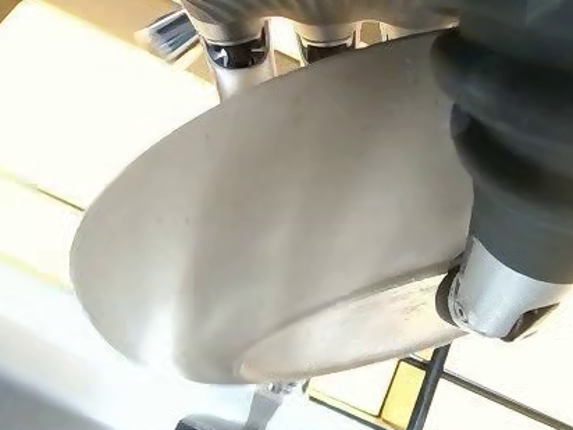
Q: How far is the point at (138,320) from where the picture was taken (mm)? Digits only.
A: 128
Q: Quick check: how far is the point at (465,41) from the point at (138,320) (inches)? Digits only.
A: 4.3
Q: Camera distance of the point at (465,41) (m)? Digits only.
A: 0.062
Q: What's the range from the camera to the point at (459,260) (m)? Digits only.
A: 0.102
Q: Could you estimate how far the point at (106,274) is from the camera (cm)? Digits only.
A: 12.5
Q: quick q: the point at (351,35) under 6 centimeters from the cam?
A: No
